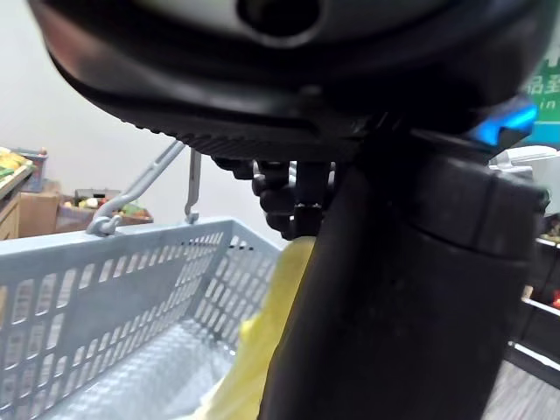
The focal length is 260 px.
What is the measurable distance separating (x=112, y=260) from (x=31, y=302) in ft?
0.186

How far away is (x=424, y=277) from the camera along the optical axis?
62mm

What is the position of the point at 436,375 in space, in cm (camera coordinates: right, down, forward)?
(3.5, 3.6, 6.3)

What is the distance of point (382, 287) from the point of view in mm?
67

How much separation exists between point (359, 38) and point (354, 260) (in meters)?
0.050

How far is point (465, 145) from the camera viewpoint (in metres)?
0.067

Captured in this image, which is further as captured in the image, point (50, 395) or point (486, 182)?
point (50, 395)

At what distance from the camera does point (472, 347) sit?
0.062 meters

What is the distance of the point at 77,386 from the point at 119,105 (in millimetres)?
312

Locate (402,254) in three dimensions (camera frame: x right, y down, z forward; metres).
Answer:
(0.028, 0.007, 0.064)

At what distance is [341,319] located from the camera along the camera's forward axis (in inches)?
2.79

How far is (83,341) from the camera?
0.766 ft

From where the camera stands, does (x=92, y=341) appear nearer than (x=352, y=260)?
No

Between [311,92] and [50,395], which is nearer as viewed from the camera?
[311,92]

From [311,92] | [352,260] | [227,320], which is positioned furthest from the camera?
[227,320]

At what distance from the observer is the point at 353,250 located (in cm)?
7.2

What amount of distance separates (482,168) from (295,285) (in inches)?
3.28

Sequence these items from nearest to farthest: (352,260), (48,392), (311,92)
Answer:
(311,92) → (352,260) → (48,392)

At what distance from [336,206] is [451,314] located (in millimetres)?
41

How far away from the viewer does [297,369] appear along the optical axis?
0.077 m

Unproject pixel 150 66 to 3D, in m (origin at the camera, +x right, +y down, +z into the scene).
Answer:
(-0.024, -0.028, 0.046)

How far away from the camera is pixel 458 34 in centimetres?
3.9
